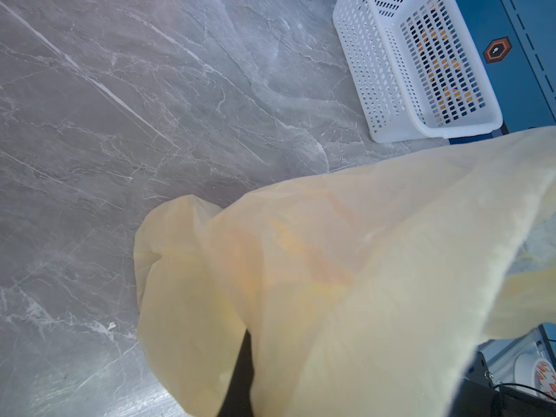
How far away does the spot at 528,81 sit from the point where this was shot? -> It's about 0.515 m away.
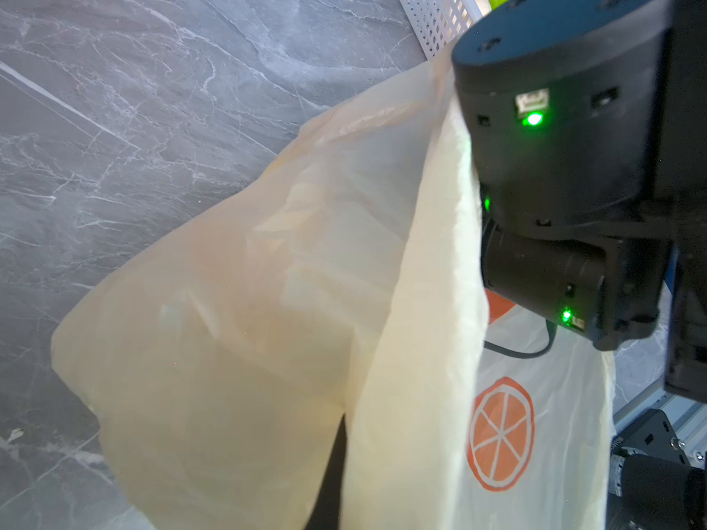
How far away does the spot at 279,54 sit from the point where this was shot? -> It's about 0.330 m away.
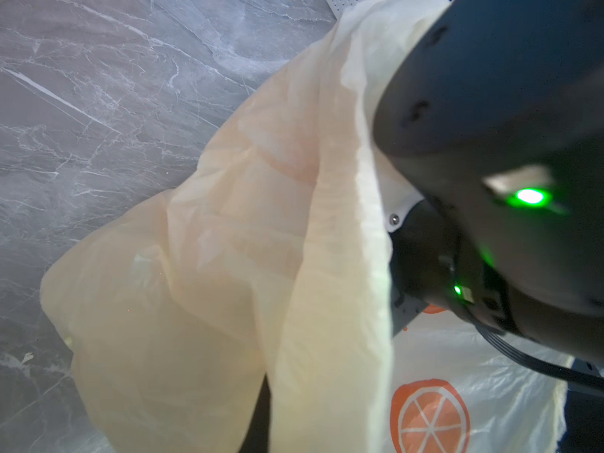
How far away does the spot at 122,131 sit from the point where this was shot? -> It's about 0.263 m away.
